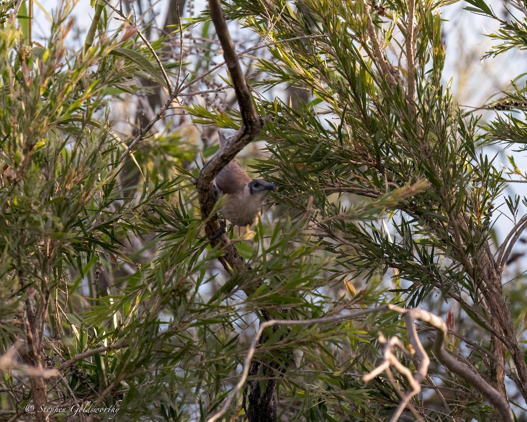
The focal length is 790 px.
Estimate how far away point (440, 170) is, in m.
1.21
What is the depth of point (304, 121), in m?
1.29
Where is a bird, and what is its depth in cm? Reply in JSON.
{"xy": [240, 193], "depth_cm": 125.9}
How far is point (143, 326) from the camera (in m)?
1.02
